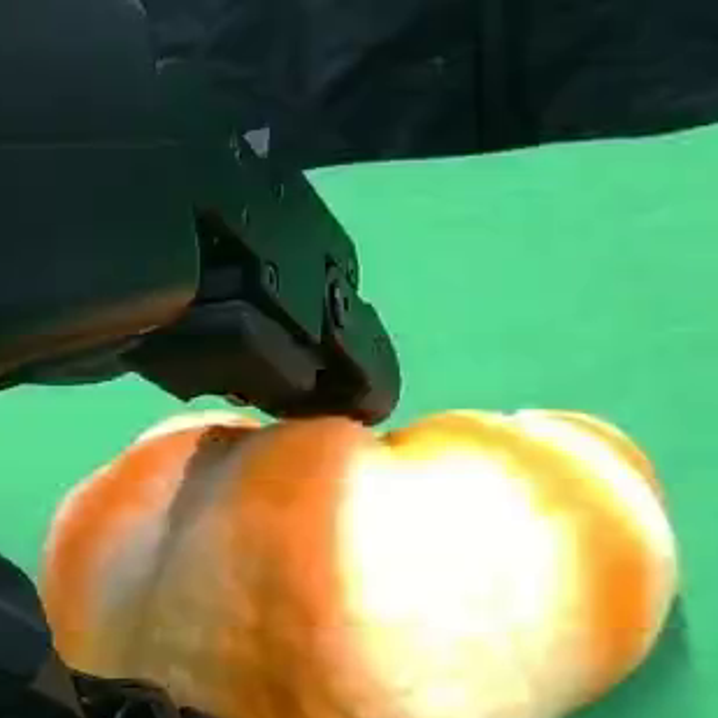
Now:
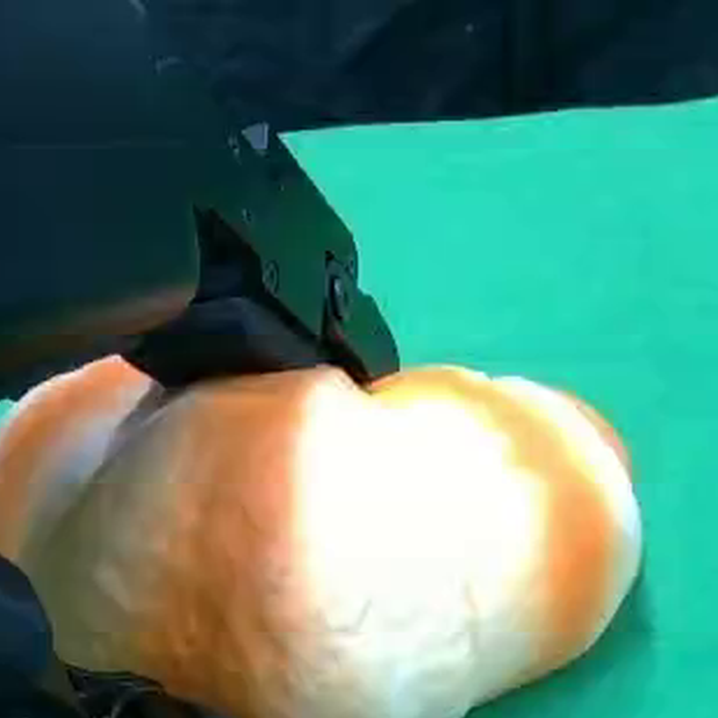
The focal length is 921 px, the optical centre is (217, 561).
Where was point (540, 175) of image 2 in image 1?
[528, 211]
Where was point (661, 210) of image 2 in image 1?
[650, 242]
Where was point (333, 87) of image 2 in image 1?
[309, 124]
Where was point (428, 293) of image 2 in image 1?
[433, 333]
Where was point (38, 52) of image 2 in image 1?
on the gripper
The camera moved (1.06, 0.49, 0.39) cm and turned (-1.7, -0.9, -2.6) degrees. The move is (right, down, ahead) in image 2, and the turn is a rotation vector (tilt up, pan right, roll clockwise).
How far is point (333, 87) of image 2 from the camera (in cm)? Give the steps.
Match in image 1: (309, 124)
Lens distortion: too large to triangulate
Depth by eye ~ 73.9 cm
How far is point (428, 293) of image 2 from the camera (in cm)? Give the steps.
Match in image 1: (433, 333)
Lens distortion: small
Corrected for the turn = (433, 333) rotated by (1.7, 0.9, 2.6) degrees = (461, 313)
Parallax in x = 461 - 428 = 33 px
Pixels from centre = 461 - 217 = 244 px
Depth = (focal length * move right - pixels from centre * move ahead) / parallax = (921 * 1.06 - 244 * 0.39) / 33 = (976.26 - 95.16) / 33 = 881.1 / 33 = 26.7 cm
